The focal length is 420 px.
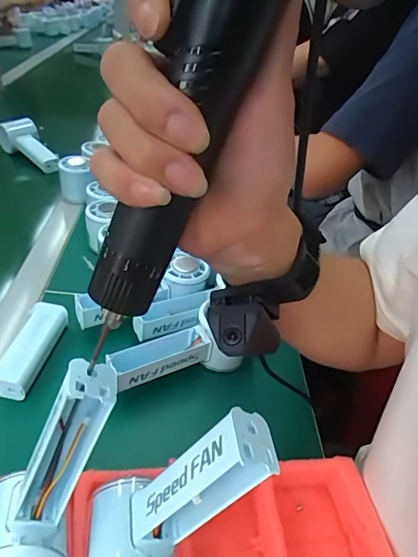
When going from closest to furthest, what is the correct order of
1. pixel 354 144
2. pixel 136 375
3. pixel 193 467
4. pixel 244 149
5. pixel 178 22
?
pixel 178 22 < pixel 244 149 < pixel 193 467 < pixel 136 375 < pixel 354 144

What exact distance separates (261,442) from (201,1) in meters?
0.201

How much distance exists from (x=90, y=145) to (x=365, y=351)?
21.49 inches

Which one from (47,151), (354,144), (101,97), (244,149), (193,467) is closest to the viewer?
(244,149)

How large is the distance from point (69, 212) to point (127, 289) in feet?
1.693

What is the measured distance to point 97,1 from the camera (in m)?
2.361

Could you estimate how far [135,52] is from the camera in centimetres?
16.6

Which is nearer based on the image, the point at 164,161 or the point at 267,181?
the point at 164,161

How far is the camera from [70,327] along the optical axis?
1.490 feet

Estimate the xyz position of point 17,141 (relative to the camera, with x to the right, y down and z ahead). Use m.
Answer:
(-0.358, -0.256, 0.773)

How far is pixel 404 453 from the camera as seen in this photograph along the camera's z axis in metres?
0.286

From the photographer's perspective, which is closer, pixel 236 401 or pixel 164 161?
pixel 164 161

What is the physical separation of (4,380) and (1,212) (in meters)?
1.200

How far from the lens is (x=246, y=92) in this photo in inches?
7.28

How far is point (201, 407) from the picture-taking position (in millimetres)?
426

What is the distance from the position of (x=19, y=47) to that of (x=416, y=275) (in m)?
1.799

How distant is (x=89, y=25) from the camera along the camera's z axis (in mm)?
1877

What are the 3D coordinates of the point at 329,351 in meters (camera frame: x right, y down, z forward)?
(0.100, 0.061, 0.357)

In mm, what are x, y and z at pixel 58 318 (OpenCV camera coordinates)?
(-155, 41, 432)

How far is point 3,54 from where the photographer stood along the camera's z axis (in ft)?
4.968

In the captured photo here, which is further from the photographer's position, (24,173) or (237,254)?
(24,173)

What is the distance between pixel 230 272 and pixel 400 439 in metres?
0.166

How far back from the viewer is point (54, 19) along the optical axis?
6.005ft
